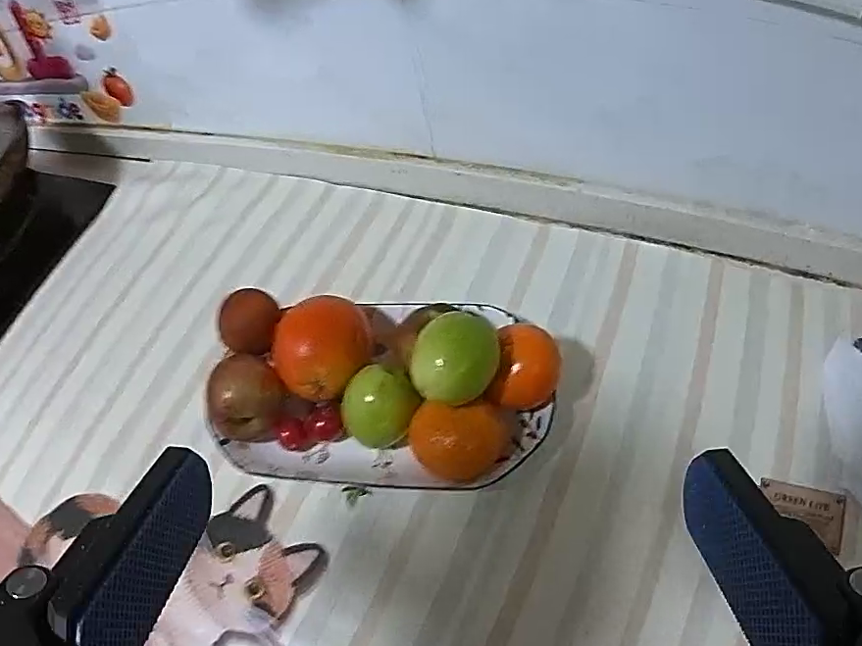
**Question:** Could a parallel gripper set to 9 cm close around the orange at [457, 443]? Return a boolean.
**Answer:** True

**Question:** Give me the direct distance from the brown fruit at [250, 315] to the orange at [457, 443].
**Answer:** About 19.0 cm

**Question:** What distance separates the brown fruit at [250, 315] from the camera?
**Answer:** About 45.2 cm

